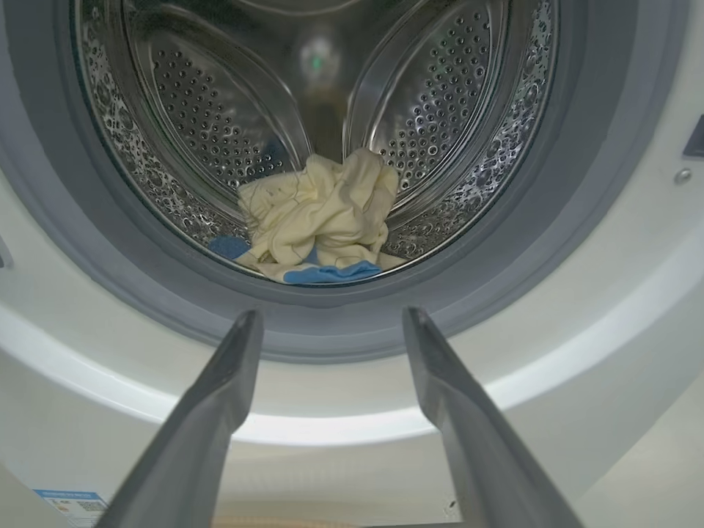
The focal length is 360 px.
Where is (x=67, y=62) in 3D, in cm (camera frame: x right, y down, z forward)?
(-16.0, -11.5, 18.9)

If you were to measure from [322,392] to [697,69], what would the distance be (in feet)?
0.953

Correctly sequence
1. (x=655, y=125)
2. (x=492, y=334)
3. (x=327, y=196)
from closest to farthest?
(x=655, y=125), (x=492, y=334), (x=327, y=196)

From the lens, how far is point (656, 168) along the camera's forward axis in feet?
0.659

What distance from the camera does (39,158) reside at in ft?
0.580

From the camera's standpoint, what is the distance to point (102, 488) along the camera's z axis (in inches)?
11.27

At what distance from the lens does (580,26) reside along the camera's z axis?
0.610ft

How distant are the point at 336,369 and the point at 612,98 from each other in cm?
23.3

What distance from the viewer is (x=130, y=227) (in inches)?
9.06

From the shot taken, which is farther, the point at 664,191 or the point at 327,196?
the point at 327,196

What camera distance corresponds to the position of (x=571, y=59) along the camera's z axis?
0.196 m

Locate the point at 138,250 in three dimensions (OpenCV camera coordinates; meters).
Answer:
(-0.142, -0.009, 0.227)

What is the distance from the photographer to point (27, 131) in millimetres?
171

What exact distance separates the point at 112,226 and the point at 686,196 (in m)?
0.341

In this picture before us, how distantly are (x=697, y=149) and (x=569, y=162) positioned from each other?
0.062 m

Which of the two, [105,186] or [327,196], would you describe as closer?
[105,186]

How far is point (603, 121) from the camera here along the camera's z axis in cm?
18.7
